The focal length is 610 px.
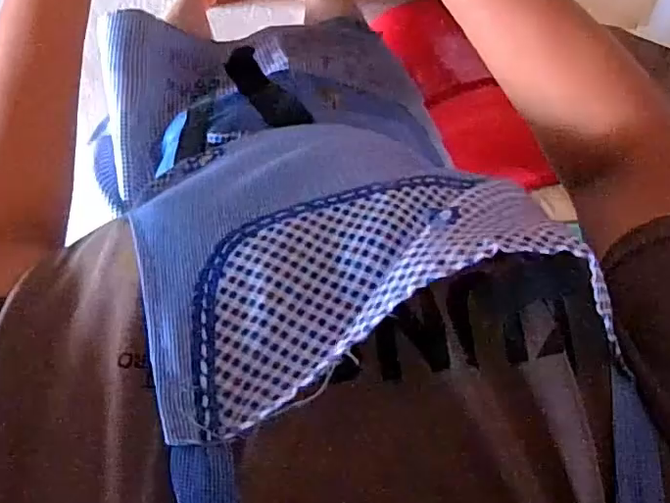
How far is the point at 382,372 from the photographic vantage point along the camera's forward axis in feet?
0.754

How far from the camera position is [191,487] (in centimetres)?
18.6

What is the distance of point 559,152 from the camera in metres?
0.342

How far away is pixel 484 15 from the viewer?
0.324m

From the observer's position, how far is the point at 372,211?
26.8 centimetres

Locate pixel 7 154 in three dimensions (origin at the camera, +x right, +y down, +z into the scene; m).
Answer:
(-0.186, -0.051, 0.306)

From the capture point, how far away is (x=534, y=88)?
0.330m

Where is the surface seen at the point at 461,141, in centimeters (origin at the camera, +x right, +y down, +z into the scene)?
(16.0, -13.4, 74.1)

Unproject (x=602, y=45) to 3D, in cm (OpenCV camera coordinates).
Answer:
(15.7, -11.1, 30.9)

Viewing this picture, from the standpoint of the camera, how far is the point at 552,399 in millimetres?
216

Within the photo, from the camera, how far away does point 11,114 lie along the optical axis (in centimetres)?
30.5

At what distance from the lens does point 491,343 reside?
9.13 inches
